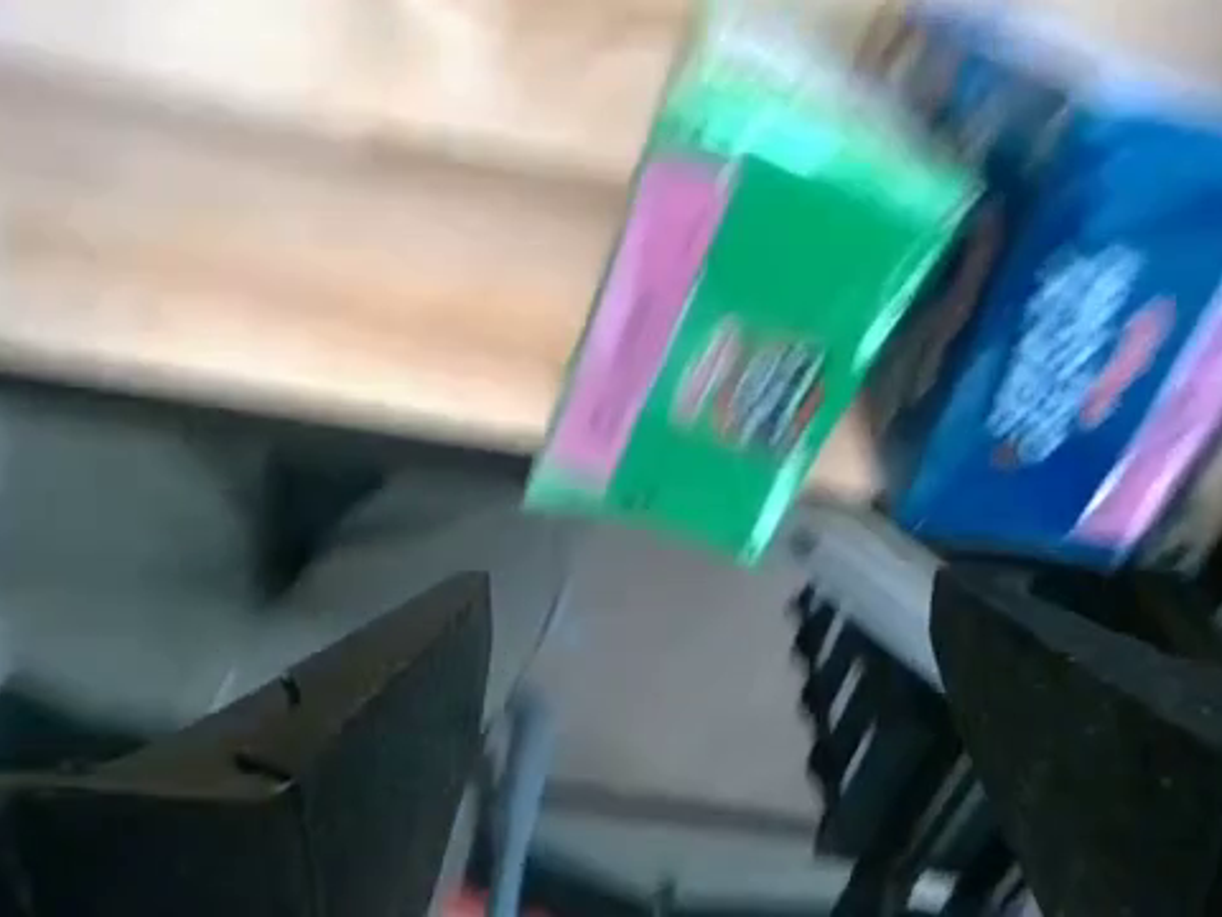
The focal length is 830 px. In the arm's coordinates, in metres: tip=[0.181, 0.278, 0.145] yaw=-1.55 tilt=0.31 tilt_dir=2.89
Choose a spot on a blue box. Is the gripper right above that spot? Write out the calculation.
Blue box: at (1111, 332)
Going straight down, the gripper lands at: (724, 457)
Gap right in the picture ≈ 0.053 m
Gap up in the picture ≈ 0.025 m
Picture right, in the arm's axes = (cos(yaw), sin(yaw)) = (cos(-1.55), sin(-1.55)) = (0.021, -1.000)
Picture up, in the arm's axes = (-sin(yaw), cos(yaw)) = (1.000, 0.021)
Move = gap right × picture right + gap up × picture up = 0.053 × (0.021, -1.000) + 0.025 × (1.000, 0.021) = (0.026, -0.052) m
Goal = tip + move = (0.181, 0.278) + (0.026, -0.052) = (0.207, 0.226) m
Length of the move = √(0.026² + (-0.052)²) = 0.058 m
Lined up (within 0.02 m)? 0.058 ≥ 0.02, so no
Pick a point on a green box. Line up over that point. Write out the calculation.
Green box: at (742, 322)
Going straight down, the gripper lands at: (724, 457)
Gap right in the picture ≈ 0.001 m
Gap up in the picture ≈ 0.025 m
Picture right, in the arm's axes = (cos(yaw), sin(yaw)) = (cos(-1.55), sin(-1.55)) = (0.021, -1.000)
Picture up, in the arm's axes = (-sin(yaw), cos(yaw)) = (1.000, 0.021)
Move = gap right × picture right + gap up × picture up = 0.001 × (0.021, -1.000) + 0.025 × (1.000, 0.021) = (0.025, 0.000) m
Goal = tip + move = (0.181, 0.278) + (0.025, 0.000) = (0.206, 0.278) m
Length of the move = √(0.025² + 0.000²) = 0.025 m
Lined up to begin with (within 0.02 m)? 0.025 ≥ 0.02, so no
